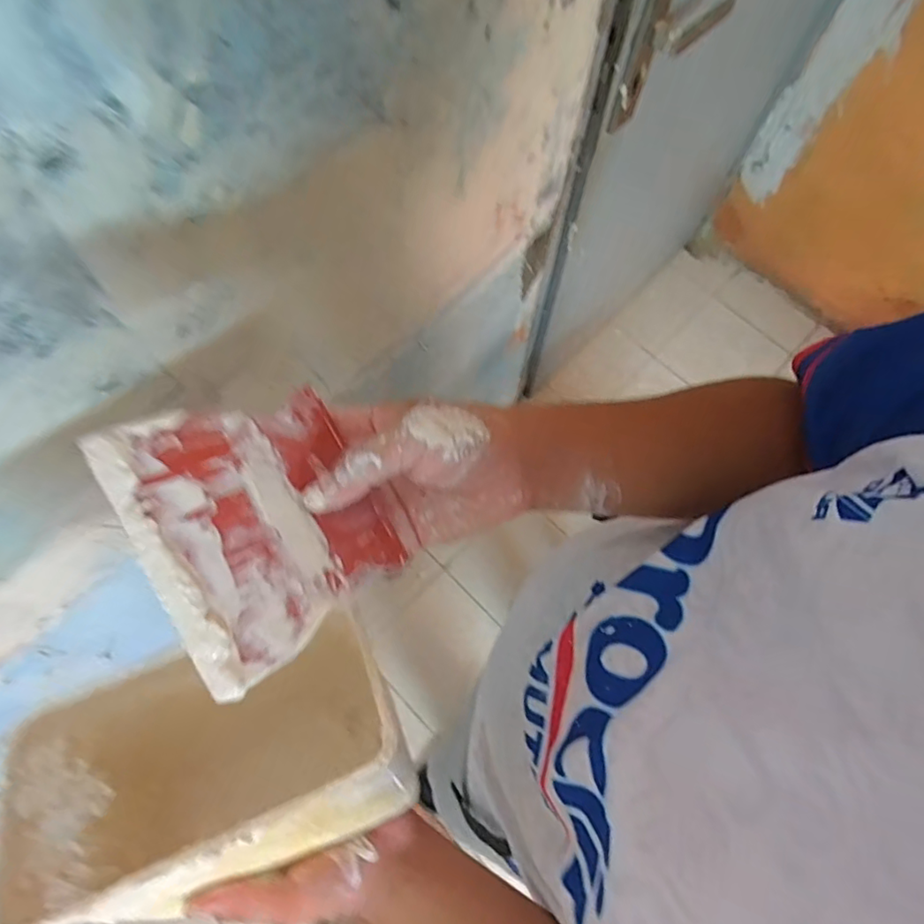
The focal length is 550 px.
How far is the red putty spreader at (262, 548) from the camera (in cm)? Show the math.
Endpoints: (99, 432), (242, 698)
Actual size ~ 14.2 cm
Apparent size = sqrt((242 - 99)**2 + (698 - 432)**2) = 302 px
Distance from the camera = focal length * actual size / apparent size = 550 * 14.2 / 302 = 25.9 cm
